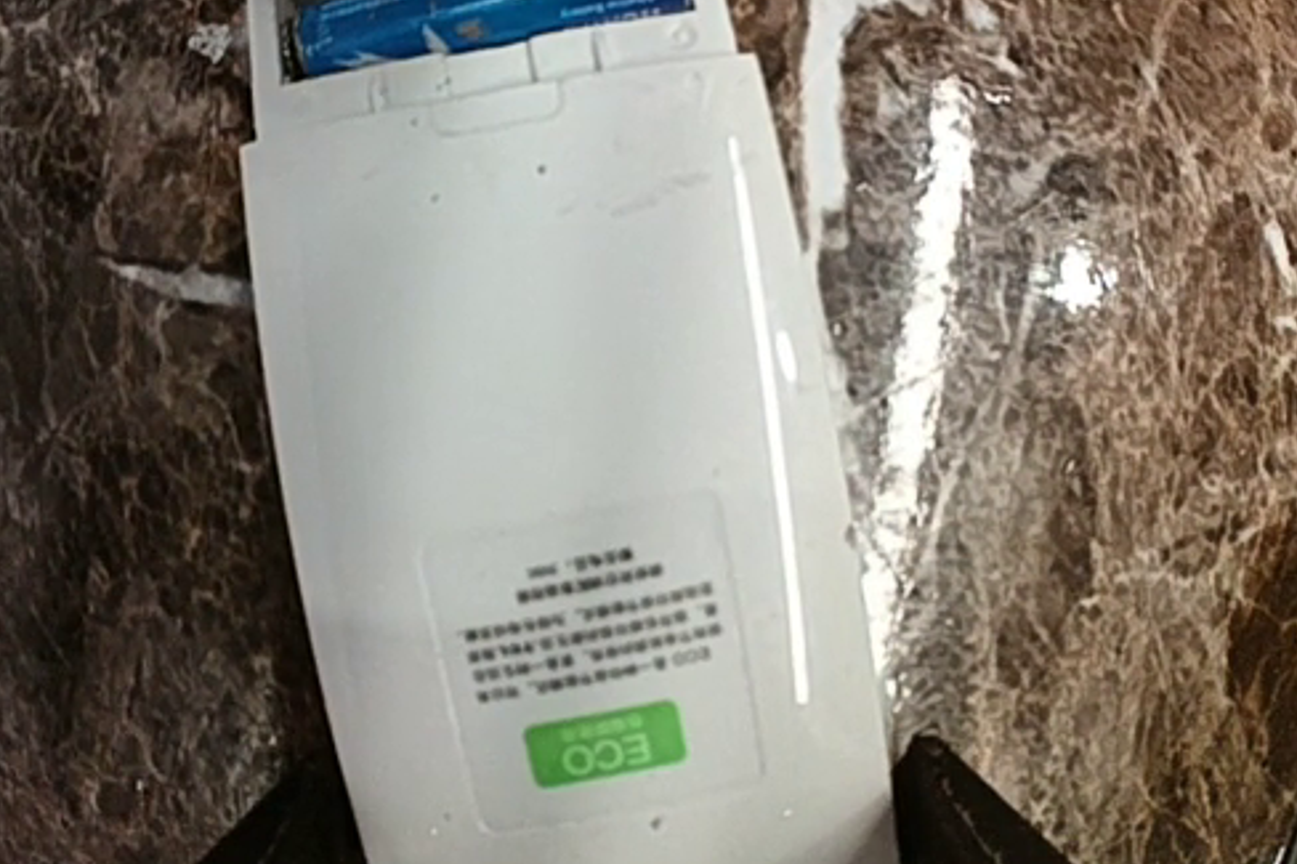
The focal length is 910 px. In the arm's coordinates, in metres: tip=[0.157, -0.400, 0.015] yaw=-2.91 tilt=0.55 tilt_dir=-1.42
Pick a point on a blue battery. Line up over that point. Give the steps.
Blue battery: pixel (490, 1)
Where the gripper would land: (626, 795)
Error right in the picture ≈ -0.014 m
Error up in the picture ≈ 0.085 m
Picture right, in the arm's axes = (cos(yaw), sin(yaw)) = (cos(-2.91), sin(-2.91)) = (-0.973, -0.230)
Picture up, in the arm's axes = (-sin(yaw), cos(yaw)) = (0.230, -0.973)
Move = error right × picture right + error up × picture up = -0.014 × (-0.973, -0.230) + 0.085 × (0.230, -0.973) = (0.033, -0.079) m
Goal = tip + move = (0.157, -0.400) + (0.033, -0.079) = (0.190, -0.479) m
Distance to move = √(0.033² + (-0.079)²) = 0.086 m
Lined up to begin with (within 0.02 m)? 0.086 ≥ 0.02, so no
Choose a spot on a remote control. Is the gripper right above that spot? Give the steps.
Remote control: pixel (551, 471)
Where the gripper would land: (626, 795)
Error right in the picture ≈ -0.008 m
Error up in the picture ≈ 0.038 m
Picture right, in the arm's axes = (cos(yaw), sin(yaw)) = (cos(-2.91), sin(-2.91)) = (-0.973, -0.230)
Picture up, in the arm's axes = (-sin(yaw), cos(yaw)) = (0.230, -0.973)
Move = error right × picture right + error up × picture up = -0.008 × (-0.973, -0.230) + 0.038 × (0.230, -0.973) = (0.017, -0.035) m
Goal = tip + move = (0.157, -0.400) + (0.017, -0.035) = (0.174, -0.435) m
Distance to move = √(0.017² + (-0.035)²) = 0.039 m
Lined up (within 0.02 m)? 0.039 ≥ 0.02, so no
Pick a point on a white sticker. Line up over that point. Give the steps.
White sticker: pixel (594, 668)
Where the gripper would land: (626, 795)
Error right in the picture ≈ -0.004 m
Error up in the picture ≈ 0.019 m
Picture right, in the arm's axes = (cos(yaw), sin(yaw)) = (cos(-2.91), sin(-2.91)) = (-0.973, -0.230)
Picture up, in the arm's axes = (-sin(yaw), cos(yaw)) = (0.230, -0.973)
Move = error right × picture right + error up × picture up = -0.004 × (-0.973, -0.230) + 0.019 × (0.230, -0.973) = (0.008, -0.018) m
Goal = tip + move = (0.157, -0.400) + (0.008, -0.018) = (0.165, -0.418) m
Distance to move = √(0.008² + (-0.018)²) = 0.01970 m
Lined up to begin with (within 0.02 m)? 0.01970 < 0.02, so yes
